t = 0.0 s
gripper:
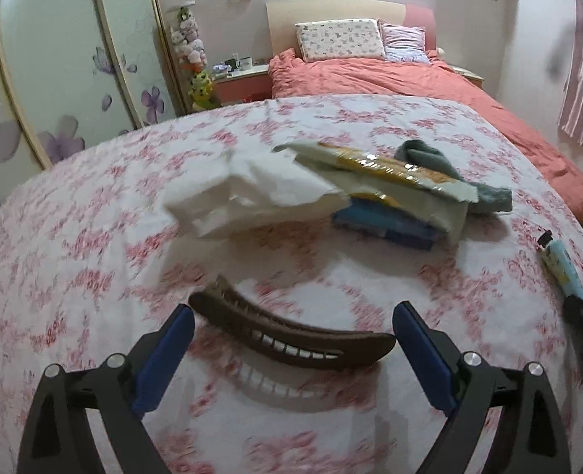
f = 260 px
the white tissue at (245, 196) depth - 6.1 inches.
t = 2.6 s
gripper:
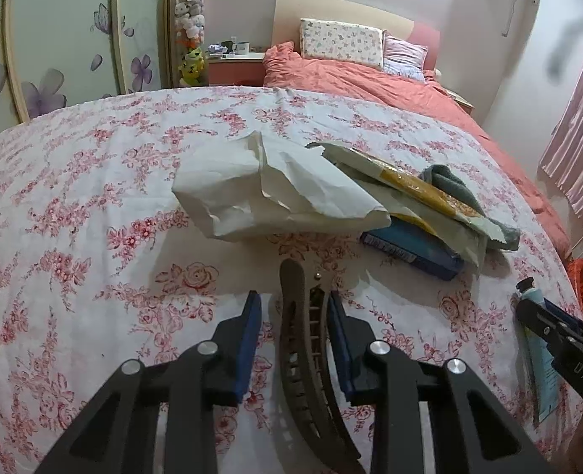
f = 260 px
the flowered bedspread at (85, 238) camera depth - 5.5 inches.
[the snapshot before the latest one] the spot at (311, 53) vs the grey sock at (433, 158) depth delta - 53.4 inches.
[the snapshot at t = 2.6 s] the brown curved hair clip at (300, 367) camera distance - 3.9 inches.
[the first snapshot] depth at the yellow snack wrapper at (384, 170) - 6.1 inches.
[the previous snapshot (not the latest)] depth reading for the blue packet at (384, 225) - 6.2 inches.
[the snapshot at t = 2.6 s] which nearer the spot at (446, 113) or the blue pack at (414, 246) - The blue pack at (414, 246).
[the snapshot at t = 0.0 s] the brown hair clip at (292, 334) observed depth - 4.4 inches.
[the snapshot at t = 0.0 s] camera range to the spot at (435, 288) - 5.6 inches.
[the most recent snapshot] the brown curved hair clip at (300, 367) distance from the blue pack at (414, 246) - 3.9 inches.
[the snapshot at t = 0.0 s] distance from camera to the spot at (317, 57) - 60.8 inches.
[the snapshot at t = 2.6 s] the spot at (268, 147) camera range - 5.5 inches.
